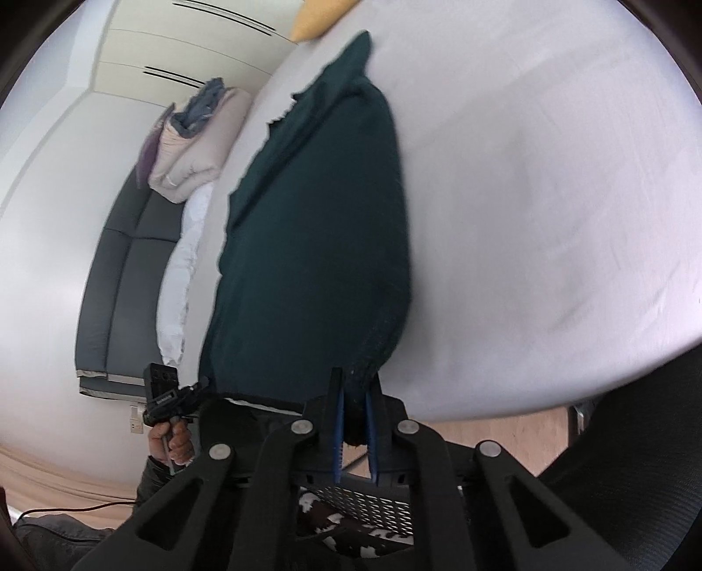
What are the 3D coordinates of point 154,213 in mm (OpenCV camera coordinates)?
(-1268, -558, 1346)

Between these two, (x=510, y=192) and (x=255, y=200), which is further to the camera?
(x=255, y=200)

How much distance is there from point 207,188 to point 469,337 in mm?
1508

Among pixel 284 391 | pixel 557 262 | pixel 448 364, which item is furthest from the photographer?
pixel 284 391

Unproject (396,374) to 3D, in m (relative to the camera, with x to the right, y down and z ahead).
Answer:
(0.025, 0.041, 0.144)

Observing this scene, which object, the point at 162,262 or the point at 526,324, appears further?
the point at 162,262

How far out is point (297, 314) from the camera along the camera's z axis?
0.221 meters

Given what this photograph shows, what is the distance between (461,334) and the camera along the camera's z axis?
0.116 m

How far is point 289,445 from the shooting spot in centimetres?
6.6

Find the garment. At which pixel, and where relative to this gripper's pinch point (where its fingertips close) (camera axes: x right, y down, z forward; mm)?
(316, 229), offset (-30, -96, 92)

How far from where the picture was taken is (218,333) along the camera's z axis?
40.3cm

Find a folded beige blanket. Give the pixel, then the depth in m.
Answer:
(192,145), 1.038 m

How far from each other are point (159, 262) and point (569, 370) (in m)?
1.780

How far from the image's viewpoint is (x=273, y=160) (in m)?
0.356

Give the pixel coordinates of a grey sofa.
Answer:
(127, 272)

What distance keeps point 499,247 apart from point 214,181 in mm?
1499

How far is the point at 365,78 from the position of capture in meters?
0.216

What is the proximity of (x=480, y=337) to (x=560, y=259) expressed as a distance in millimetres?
49

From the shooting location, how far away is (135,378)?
1.072 metres

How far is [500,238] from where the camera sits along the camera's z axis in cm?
10.3
